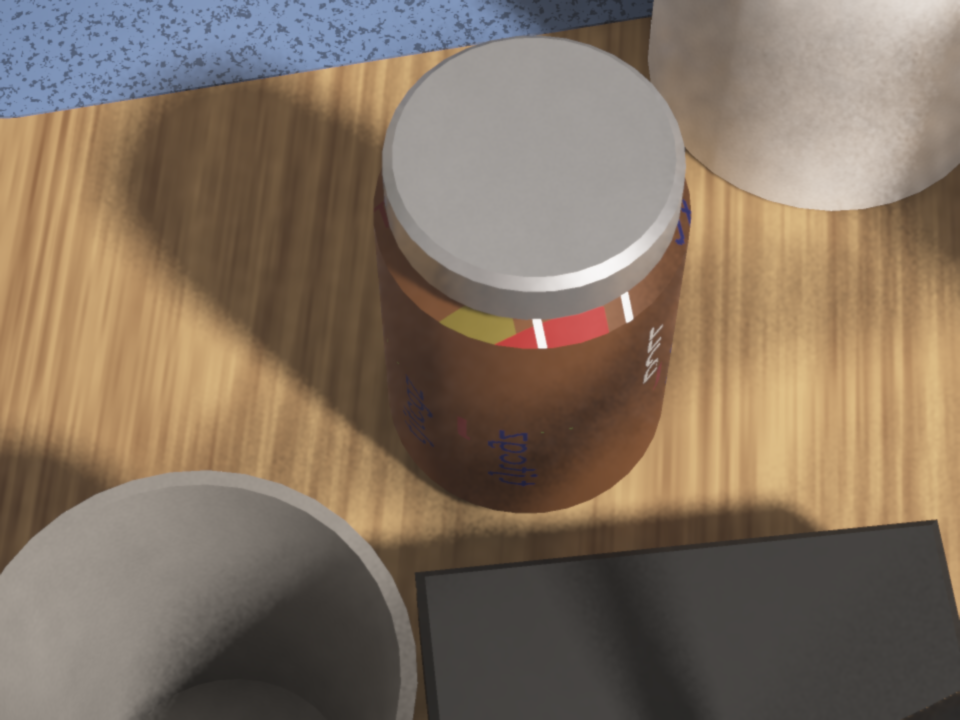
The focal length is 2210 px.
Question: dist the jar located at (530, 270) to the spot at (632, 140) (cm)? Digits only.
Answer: 3.5

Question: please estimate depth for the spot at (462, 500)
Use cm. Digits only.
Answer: 51.1

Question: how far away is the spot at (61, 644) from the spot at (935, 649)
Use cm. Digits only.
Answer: 17.6

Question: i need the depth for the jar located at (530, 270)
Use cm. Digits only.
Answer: 41.7

